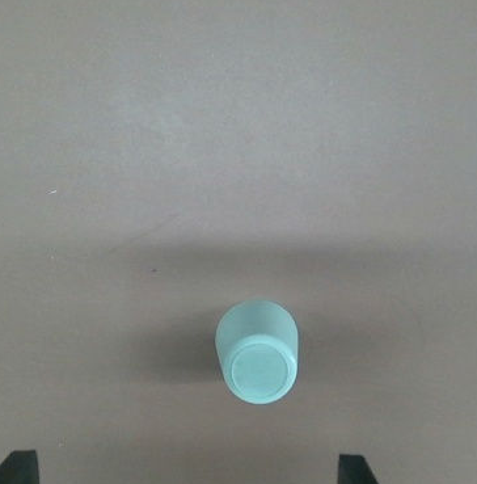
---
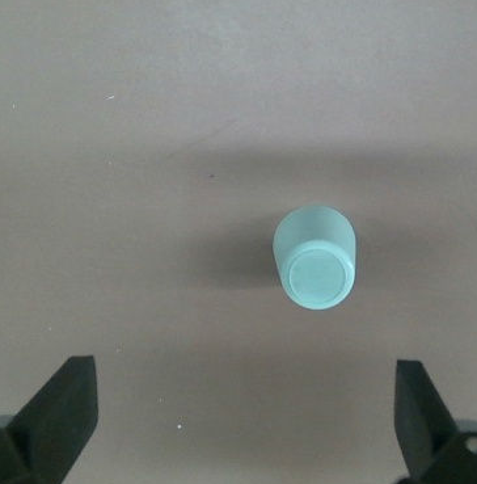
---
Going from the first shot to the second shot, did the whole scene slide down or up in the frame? Up
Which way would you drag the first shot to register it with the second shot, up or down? Up
